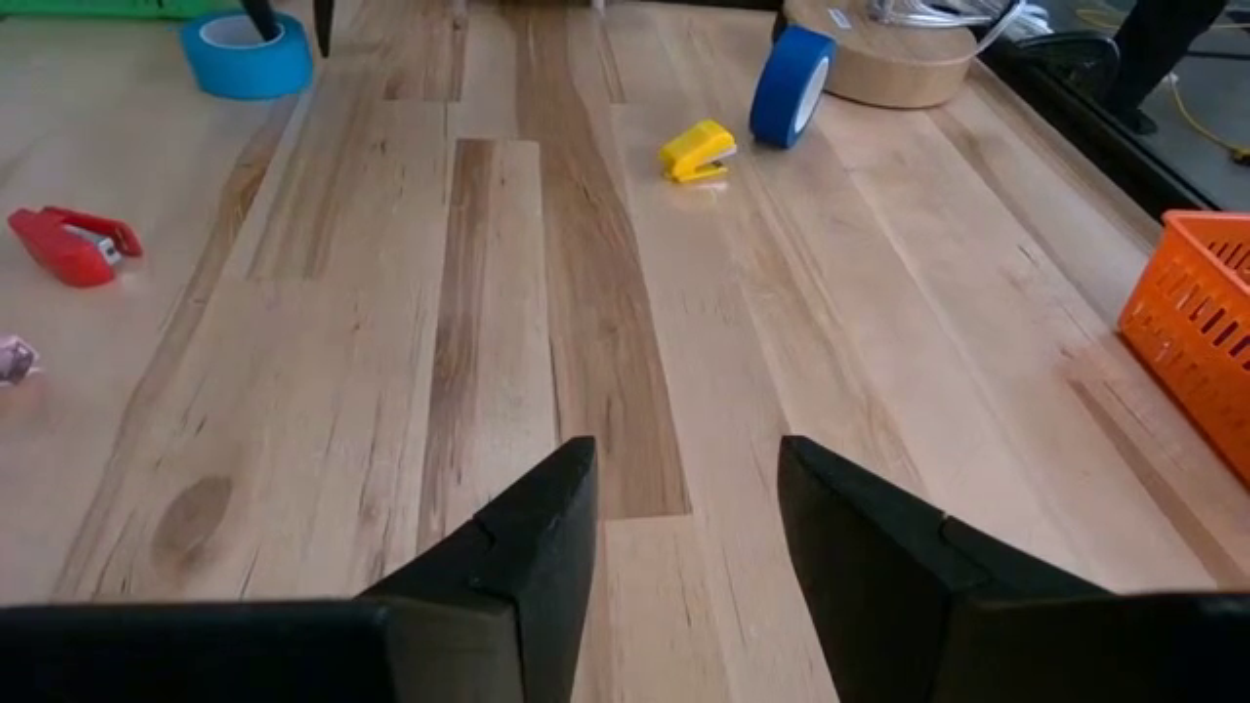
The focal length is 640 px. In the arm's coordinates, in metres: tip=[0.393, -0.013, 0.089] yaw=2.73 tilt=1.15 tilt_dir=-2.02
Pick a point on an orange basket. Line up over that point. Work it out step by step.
Orange basket: pixel (1186, 311)
Spot straight below the gripper: (647, 662)
Error right in the image ≈ 0.227 m
Error up in the image ≈ 0.137 m
Image right, in the arm's axes = (cos(yaw), sin(yaw)) = (cos(2.73), sin(2.73)) = (-0.916, 0.400)
Image up, in the arm's axes = (-sin(yaw), cos(yaw)) = (-0.400, -0.916)
Move = error right × image right + error up × image up = 0.227 × (-0.916, 0.400) + 0.137 × (-0.400, -0.916) = (-0.263, -0.035) m
Goal = tip + move = (0.393, -0.013) + (-0.263, -0.035) = (0.130, -0.048) m
Distance to move = √((-0.263)² + (-0.035)²) = 0.265 m
Already lined up (within 0.02 m)? 0.265 ≥ 0.02, so no
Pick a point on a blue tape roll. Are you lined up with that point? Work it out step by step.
Blue tape roll: pixel (249, 69)
Spot straight below the gripper: (647, 662)
Error right in the image ≈ -0.215 m
Error up in the image ≈ 0.274 m
Image right, in the arm's axes = (cos(yaw), sin(yaw)) = (cos(2.73), sin(2.73)) = (-0.916, 0.400)
Image up, in the arm's axes = (-sin(yaw), cos(yaw)) = (-0.400, -0.916)
Move = error right × image right + error up × image up = -0.215 × (-0.916, 0.400) + 0.274 × (-0.400, -0.916) = (0.087, -0.337) m
Goal = tip + move = (0.393, -0.013) + (0.087, -0.337) = (0.480, -0.350) m
Distance to move = √(0.087² + (-0.337)²) = 0.348 m
Lined up (within 0.02 m)? 0.348 ≥ 0.02, so no
